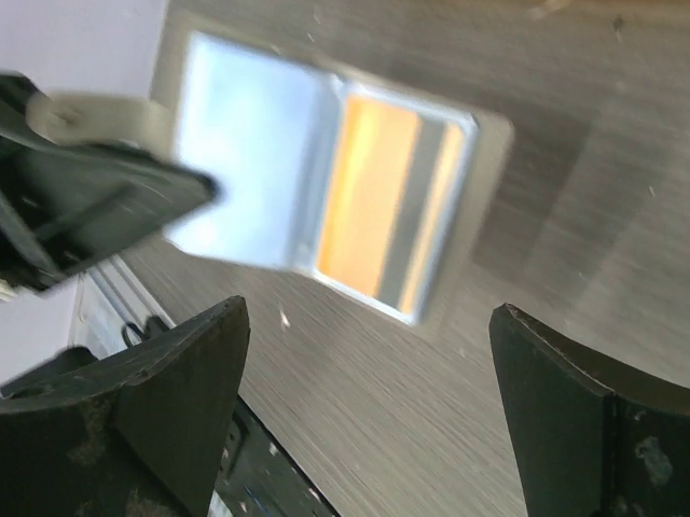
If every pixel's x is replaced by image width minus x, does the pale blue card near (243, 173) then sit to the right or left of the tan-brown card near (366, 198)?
right
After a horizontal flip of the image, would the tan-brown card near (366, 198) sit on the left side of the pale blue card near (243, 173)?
yes
